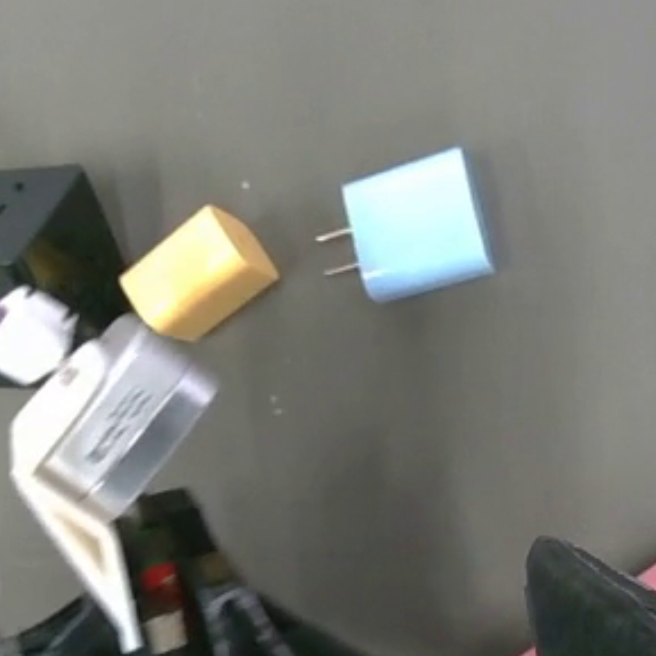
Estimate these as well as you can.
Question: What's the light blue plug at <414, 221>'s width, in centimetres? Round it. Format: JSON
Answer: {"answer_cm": 4}

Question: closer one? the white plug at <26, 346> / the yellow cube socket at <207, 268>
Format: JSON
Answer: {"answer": "white plug"}

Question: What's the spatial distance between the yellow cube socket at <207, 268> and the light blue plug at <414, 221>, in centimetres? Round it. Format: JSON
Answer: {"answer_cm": 7}

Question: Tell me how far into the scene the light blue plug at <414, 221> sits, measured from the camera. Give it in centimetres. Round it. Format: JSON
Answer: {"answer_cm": 30}

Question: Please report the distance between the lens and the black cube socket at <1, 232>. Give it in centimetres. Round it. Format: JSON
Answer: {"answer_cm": 30}

